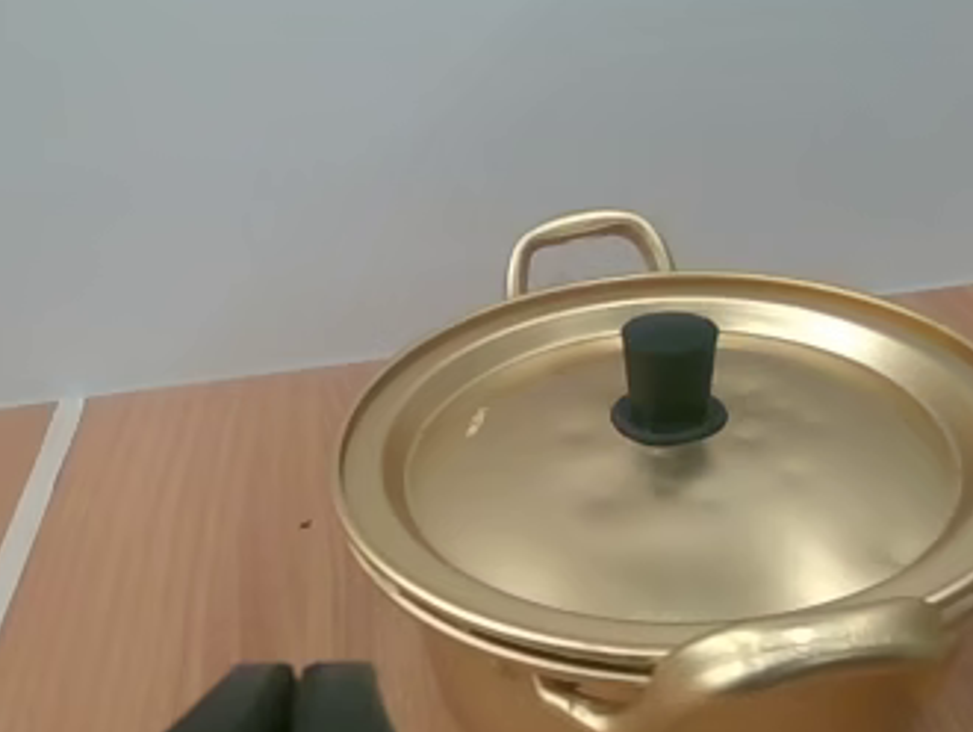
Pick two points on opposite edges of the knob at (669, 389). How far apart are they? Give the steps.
Real span ~ 3.2 cm
Edge pixels: (669, 311), (669, 444)
Apparent span = 444 - 311 = 133 px
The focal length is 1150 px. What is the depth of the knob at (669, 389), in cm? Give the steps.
Distance = focal length * real span / apparent span = 1150 * 3.2 / 133 = 27.7 cm
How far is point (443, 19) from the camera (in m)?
0.421
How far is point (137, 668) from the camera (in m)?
0.345
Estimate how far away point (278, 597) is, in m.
0.367
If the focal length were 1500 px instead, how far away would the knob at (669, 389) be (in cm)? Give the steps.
Distance = focal length * real span / apparent span = 1500 * 3.2 / 133 = 36.1 cm
